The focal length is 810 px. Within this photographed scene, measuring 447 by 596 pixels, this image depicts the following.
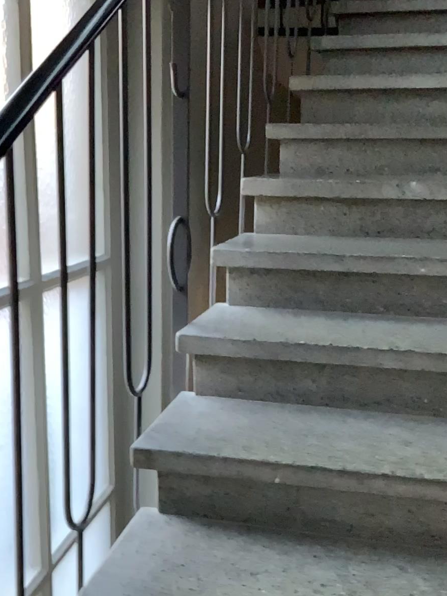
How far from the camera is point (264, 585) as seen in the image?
1421 millimetres

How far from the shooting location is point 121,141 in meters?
2.76

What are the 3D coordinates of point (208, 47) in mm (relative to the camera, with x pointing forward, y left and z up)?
(2254, 43, 683)

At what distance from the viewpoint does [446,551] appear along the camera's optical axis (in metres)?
1.53

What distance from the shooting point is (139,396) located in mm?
2999

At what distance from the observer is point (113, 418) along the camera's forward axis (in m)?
2.91

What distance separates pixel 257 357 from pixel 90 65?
1245 mm

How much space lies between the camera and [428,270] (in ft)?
6.94

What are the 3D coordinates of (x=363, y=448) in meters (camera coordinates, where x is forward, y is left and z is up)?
(1.65, -0.29, -0.31)

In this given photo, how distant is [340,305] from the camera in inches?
84.5

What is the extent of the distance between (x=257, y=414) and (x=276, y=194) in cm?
91

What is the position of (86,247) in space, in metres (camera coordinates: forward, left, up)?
(2.50, 0.42, 0.15)

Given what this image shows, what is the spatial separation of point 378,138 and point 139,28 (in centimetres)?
88

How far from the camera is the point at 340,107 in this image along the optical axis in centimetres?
289

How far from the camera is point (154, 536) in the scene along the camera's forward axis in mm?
1611

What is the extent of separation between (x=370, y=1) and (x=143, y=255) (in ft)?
5.17

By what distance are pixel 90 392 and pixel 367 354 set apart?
1.20 metres
